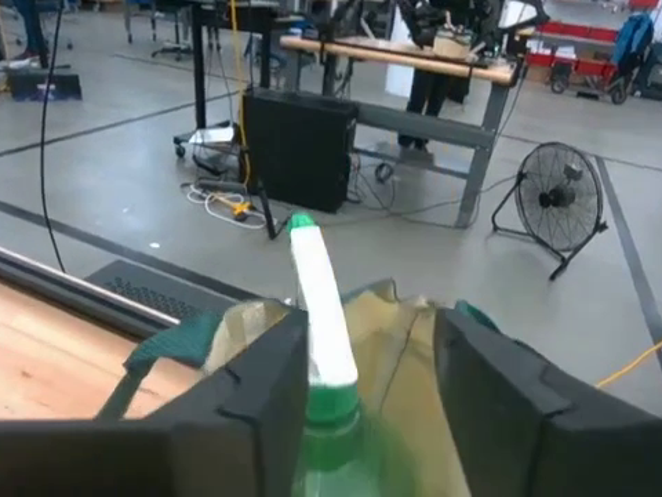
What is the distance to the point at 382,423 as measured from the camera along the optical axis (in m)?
0.166

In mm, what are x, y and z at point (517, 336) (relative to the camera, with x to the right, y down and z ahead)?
(756, 355, 1797)

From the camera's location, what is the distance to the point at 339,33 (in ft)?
8.278

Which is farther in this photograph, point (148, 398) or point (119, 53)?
point (119, 53)

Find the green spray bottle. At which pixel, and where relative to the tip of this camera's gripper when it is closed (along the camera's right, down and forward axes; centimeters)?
(323, 332), offset (-1.4, 1.4, 6.6)

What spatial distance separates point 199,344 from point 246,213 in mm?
2288

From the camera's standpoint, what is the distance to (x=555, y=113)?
5.247 m

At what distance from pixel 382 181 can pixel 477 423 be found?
292.7cm

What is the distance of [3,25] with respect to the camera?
13.117 ft

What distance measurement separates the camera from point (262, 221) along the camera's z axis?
2387 millimetres

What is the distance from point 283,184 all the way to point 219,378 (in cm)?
246.9

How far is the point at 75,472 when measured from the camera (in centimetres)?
3.5

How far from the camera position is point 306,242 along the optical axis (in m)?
0.205

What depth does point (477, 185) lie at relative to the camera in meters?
2.480

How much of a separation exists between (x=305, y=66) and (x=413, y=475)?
304.0 cm

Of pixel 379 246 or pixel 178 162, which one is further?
pixel 178 162

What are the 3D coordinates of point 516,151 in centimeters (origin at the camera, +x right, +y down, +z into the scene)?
(161.9, -84.9, 388.8)
